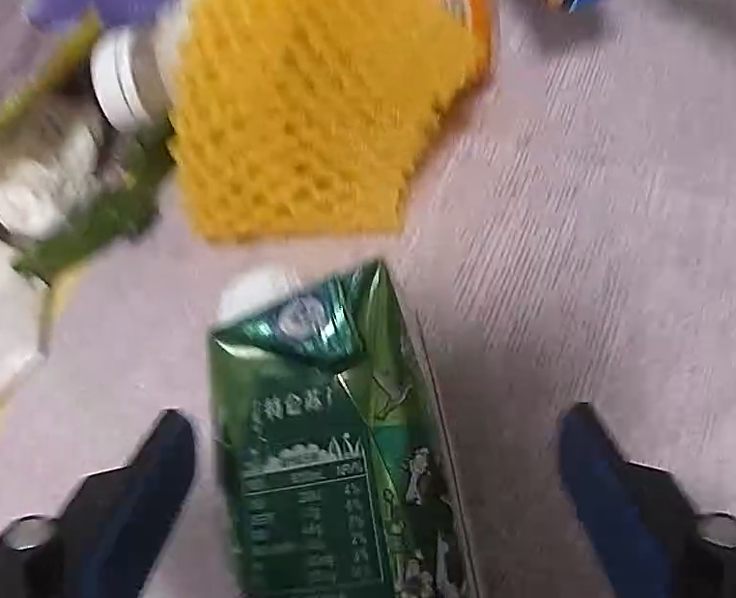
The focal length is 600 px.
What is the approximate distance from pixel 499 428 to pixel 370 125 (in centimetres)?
8.9

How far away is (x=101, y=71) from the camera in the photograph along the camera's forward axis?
0.180 meters

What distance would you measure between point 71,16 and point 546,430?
0.702 feet

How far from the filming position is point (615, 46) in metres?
0.200

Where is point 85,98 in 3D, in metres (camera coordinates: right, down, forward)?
(-0.117, -0.081, 0.214)

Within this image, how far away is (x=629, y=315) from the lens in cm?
15.3

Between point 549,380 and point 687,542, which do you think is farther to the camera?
point 549,380

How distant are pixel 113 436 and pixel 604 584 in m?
0.143

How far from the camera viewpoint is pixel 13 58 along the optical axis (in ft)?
0.961

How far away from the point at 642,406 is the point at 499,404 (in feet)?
0.125

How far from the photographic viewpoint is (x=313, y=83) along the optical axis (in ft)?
0.488

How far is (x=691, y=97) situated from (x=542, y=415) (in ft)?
0.428

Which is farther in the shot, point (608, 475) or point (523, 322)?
point (523, 322)

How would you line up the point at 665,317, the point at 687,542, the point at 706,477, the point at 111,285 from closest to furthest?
the point at 687,542 → the point at 706,477 → the point at 665,317 → the point at 111,285

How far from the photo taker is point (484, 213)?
177mm

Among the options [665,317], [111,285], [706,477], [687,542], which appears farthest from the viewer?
[111,285]

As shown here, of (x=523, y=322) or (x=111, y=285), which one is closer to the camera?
(x=523, y=322)

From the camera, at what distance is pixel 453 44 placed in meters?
0.154

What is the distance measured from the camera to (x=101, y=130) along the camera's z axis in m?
0.216

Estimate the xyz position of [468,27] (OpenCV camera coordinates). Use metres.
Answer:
(0.029, -0.079, 0.159)

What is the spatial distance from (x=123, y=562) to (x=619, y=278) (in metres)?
0.142

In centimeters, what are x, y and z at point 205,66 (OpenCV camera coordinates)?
(-4.3, -6.1, 14.4)

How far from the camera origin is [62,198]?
0.194 meters
